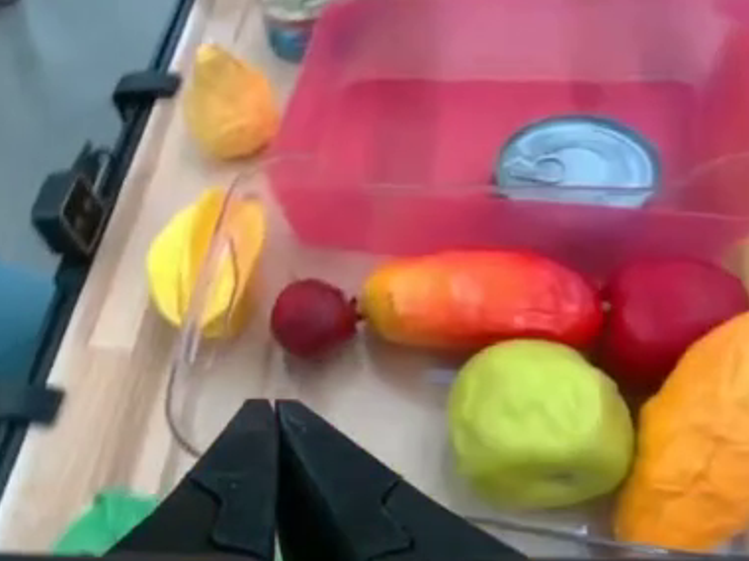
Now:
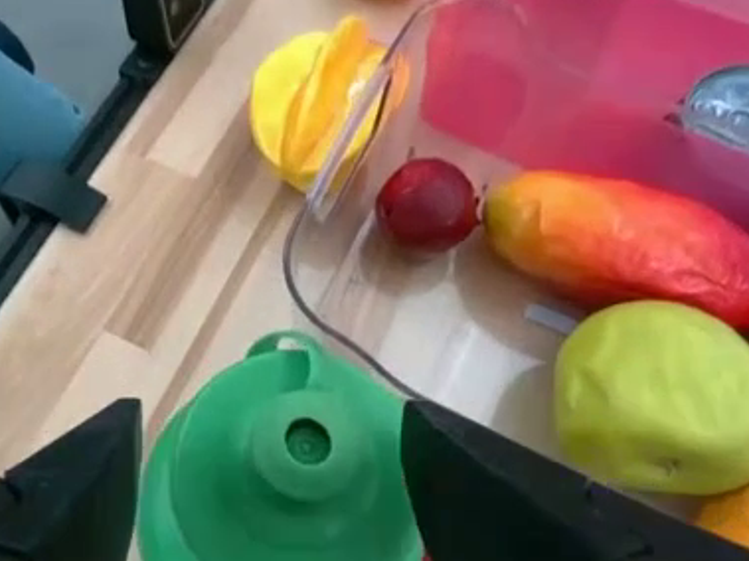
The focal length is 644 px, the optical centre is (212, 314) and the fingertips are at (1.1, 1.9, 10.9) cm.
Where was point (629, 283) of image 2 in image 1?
[482, 333]
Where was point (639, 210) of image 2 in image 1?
[469, 273]
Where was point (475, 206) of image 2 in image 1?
[352, 305]
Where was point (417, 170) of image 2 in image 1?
[290, 294]
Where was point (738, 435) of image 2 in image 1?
[585, 438]
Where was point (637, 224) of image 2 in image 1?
[471, 285]
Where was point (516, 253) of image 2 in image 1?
[393, 335]
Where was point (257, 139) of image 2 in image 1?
[161, 308]
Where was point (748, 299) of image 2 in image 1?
[576, 317]
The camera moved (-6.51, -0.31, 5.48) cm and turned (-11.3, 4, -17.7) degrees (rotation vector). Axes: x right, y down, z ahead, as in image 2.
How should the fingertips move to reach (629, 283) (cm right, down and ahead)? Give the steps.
In image 1: (482, 333)
Lens distortion: small
With the camera's turn undone = (482, 333) rotated by (11.3, -4, 17.7) degrees = (433, 281)
Disparity in x = 433 - 629 = -196 px
Pixels from centre = 433 - 212 = 221 px
Depth = (focal length * move right - pixels from centre * move ahead) / disparity = (644 * (-6.51) - 221 * 5.48) / (-196) = (-4192.44 - 1211.08) / (-196) = -5403.52 / (-196) = 27.6 cm
Right of the camera ≈ 18.1 cm
Down from the camera ≈ -1.3 cm
From the fingertips = (right, down, depth) - fingertips = (18.1, -1.3, 27.6) - (1.1, 1.9, 10.9) = (17.0, -3.2, 16.7) cm
Would the fingertips close on that exact spot? no
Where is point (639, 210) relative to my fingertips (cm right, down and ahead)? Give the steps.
In image 1: (469, 273)
Lens distortion: small
With the camera's turn undone = (469, 273) rotated by (11.3, -4, 17.7) degrees = (443, 221)
Disparity in x = 443 - 639 = -196 px
Pixels from centre = 443 - 212 = 231 px
Depth = (focal length * move right - pixels from centre * move ahead) / disparity = (644 * (-6.51) - 231 * 5.48) / (-196) = (-4192.44 - 1265.88) / (-196) = -5458.32 / (-196) = 27.8 cm
Right of the camera ≈ 18.7 cm
Down from the camera ≈ -4.6 cm
From the fingertips = (right, down, depth) - fingertips = (18.7, -4.6, 27.8) - (1.1, 1.9, 10.9) = (17.6, -6.5, 16.9) cm
Would the fingertips close on that exact spot? no
